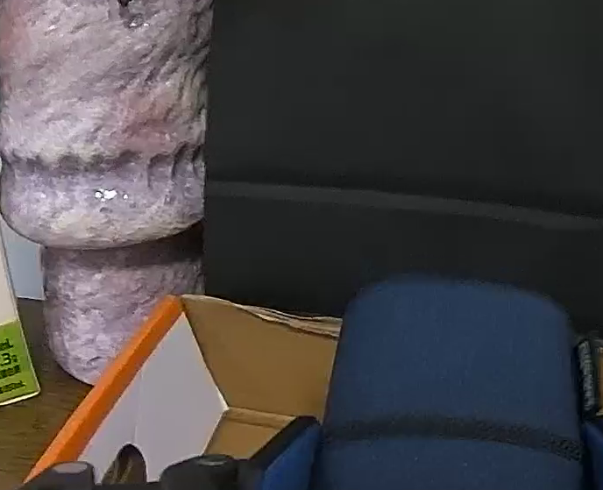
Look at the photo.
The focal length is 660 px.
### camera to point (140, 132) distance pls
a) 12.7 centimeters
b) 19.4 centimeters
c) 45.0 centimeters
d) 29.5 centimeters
d)

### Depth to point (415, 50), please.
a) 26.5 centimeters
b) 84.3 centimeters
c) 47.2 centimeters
a)

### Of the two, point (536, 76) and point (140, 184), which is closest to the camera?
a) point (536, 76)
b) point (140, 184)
a)

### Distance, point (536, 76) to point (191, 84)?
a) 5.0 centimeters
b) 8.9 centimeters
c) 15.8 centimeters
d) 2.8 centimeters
c)

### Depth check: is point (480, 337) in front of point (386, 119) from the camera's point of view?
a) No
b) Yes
b)

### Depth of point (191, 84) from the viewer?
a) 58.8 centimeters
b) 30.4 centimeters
b)

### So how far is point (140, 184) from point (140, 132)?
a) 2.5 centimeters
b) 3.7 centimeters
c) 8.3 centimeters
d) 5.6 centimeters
a)

